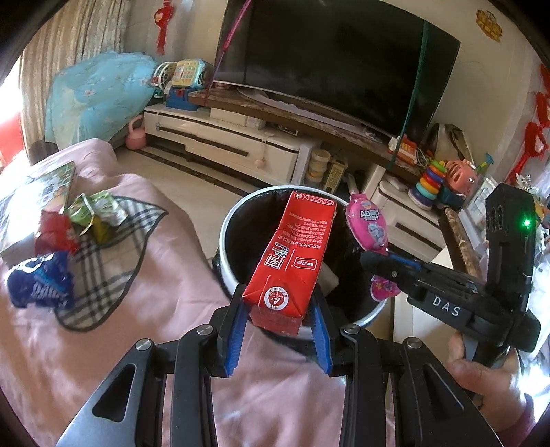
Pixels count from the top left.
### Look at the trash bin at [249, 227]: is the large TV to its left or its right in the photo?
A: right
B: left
A: right

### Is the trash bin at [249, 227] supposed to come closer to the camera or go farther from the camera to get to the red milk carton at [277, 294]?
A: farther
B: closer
B: closer

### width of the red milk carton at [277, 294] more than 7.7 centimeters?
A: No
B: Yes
A: No

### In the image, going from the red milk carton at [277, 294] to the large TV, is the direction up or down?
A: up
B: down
A: up

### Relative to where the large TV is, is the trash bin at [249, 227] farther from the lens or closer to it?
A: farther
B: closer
B: closer

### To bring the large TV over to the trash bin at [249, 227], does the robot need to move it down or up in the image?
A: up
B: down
B: down

